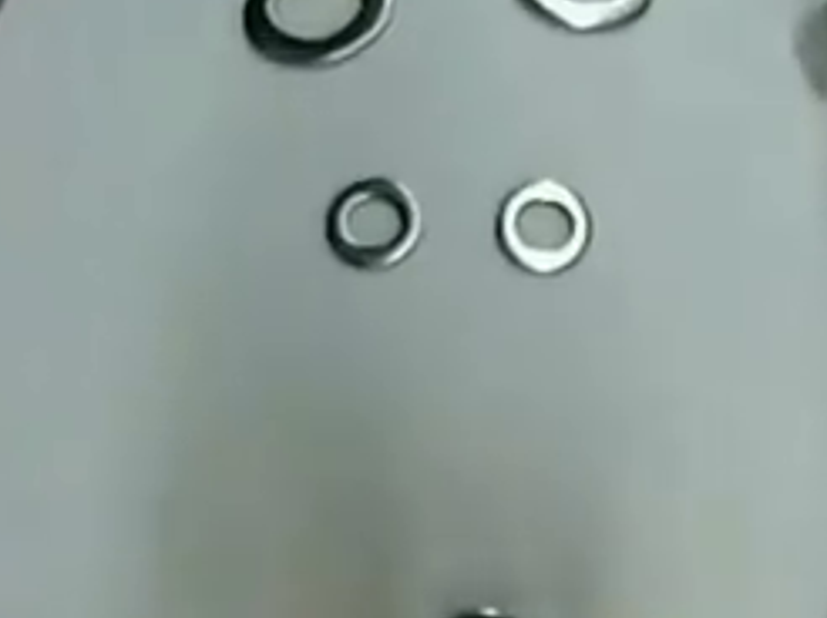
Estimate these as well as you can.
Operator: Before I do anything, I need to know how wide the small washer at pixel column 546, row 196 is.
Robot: My estimate is 2 centimetres.
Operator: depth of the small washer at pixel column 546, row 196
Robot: I'd say 14 centimetres.
